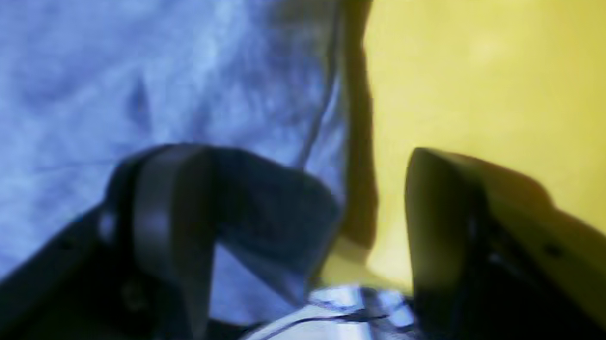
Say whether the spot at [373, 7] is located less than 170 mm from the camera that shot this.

yes

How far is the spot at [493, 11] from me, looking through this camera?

Looks like 108 mm.

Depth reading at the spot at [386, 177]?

118 mm.

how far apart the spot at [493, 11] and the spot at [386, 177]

Just about 44 mm.

